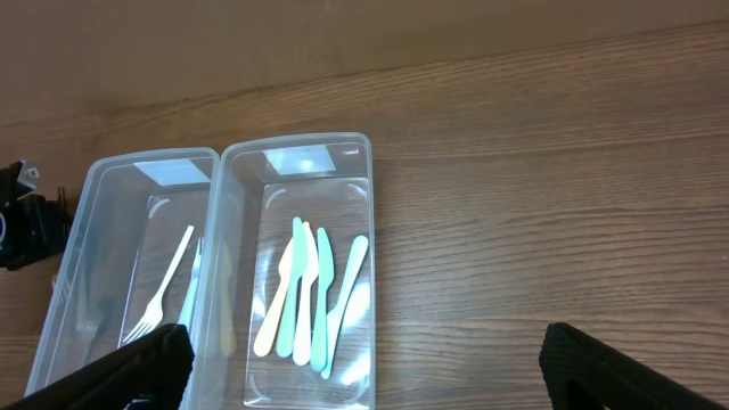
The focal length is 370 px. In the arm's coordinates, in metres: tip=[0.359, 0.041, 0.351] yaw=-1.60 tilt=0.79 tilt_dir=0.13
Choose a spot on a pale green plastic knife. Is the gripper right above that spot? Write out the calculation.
Pale green plastic knife: at (325, 248)
Where the gripper would land: (411, 340)
Offset right in the picture ~ -0.106 m
Offset up in the picture ~ 0.111 m
Picture right, in the arm's axes = (cos(yaw), sin(yaw)) = (cos(-1.60), sin(-1.60)) = (-0.029, -1.000)
Picture up, in the arm's axes = (-sin(yaw), cos(yaw)) = (1.000, -0.029)
Move = offset right * picture right + offset up * picture up = -0.106 * (-0.029, -1.000) + 0.111 * (1.000, -0.029) = (0.114, 0.103) m
Goal = tip + move = (0.359, 0.041) + (0.114, 0.103) = (0.473, 0.144) m
Distance to move = sqrt(0.114**2 + 0.103**2) = 0.154 m
Lined up (within 0.02 m)? 0.154 >= 0.02, so no
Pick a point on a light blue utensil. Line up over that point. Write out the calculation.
Light blue utensil: at (287, 326)
Where the gripper would land: (411, 340)
Offset right in the picture ~ -0.151 m
Offset up in the picture ~ 0.016 m
Picture right, in the arm's axes = (cos(yaw), sin(yaw)) = (cos(-1.60), sin(-1.60)) = (-0.029, -1.000)
Picture up, in the arm's axes = (-sin(yaw), cos(yaw)) = (1.000, -0.029)
Move = offset right * picture right + offset up * picture up = -0.151 * (-0.029, -1.000) + 0.016 * (1.000, -0.029) = (0.020, 0.151) m
Goal = tip + move = (0.359, 0.041) + (0.020, 0.151) = (0.379, 0.192) m
Distance to move = sqrt(0.020**2 + 0.151**2) = 0.152 m
Lined up before the move (within 0.02 m)? 0.152 >= 0.02, so no
